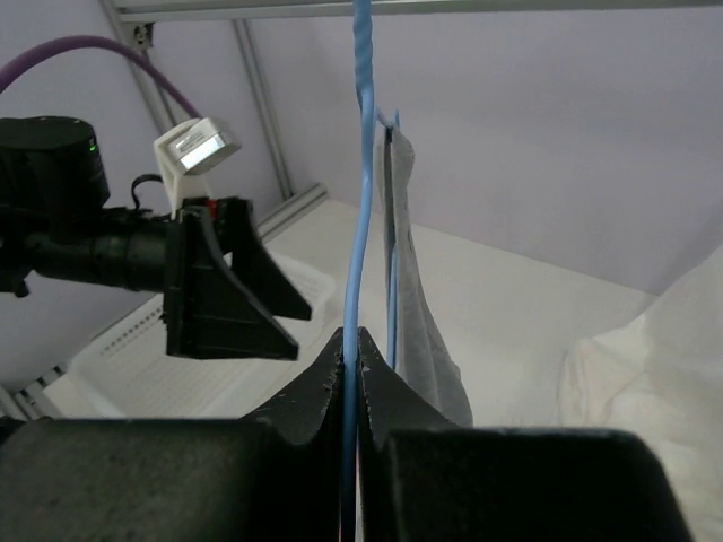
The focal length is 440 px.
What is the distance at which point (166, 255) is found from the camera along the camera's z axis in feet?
0.93

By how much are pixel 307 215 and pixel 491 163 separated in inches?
18.31

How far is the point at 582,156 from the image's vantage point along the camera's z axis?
66.0cm

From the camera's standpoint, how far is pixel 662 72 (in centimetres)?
53.9

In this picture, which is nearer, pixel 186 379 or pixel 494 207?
pixel 186 379

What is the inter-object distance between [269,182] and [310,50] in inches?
14.30

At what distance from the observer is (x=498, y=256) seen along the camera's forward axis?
0.84 metres

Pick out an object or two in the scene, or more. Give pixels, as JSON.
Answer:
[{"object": "hanger wire", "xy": [367, 168]}]

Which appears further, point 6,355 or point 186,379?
point 6,355

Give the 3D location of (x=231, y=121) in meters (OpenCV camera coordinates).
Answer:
(-0.289, -0.340, 0.976)

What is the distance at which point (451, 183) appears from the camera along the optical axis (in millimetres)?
842

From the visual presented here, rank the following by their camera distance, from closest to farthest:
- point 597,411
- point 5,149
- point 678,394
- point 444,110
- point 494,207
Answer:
point 5,149 < point 678,394 < point 597,411 < point 444,110 < point 494,207

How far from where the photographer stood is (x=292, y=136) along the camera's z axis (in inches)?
41.25

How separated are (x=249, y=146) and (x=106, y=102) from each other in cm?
33.4

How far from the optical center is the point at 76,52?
0.70 meters

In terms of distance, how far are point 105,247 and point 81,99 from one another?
1.874 ft

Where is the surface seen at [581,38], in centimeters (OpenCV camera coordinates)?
(28.6, -30.7, 56.9)

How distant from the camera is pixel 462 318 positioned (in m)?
0.74
